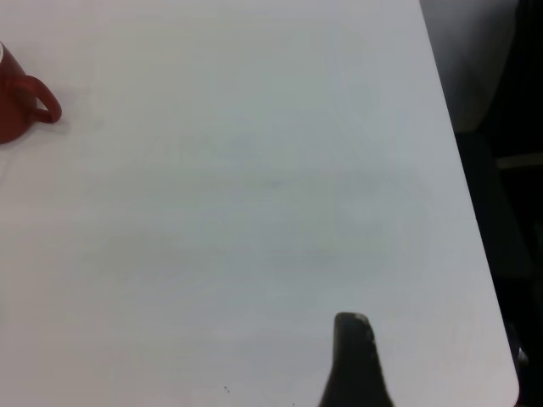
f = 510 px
Prompt: the surface at x=222, y=361 or the surface at x=322, y=90 nearer to camera
Response: the surface at x=222, y=361

Prompt: The surface at x=48, y=79: how much farther than the surface at x=99, y=273 (meters)?
Response: around 0.116 m

Prompt: So how much further back is the surface at x=345, y=54 than the surface at x=410, y=373, then (meters)?
Response: around 0.184 m

